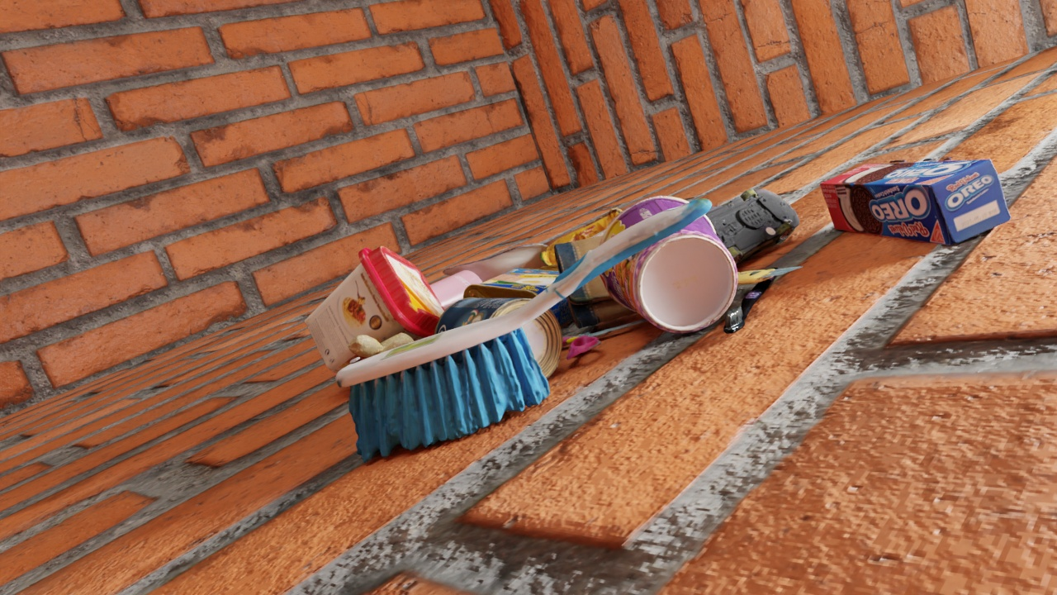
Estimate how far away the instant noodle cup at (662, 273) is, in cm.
64.5
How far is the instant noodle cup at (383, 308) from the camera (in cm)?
85.6
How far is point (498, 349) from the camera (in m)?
0.533
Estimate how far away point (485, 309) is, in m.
0.624
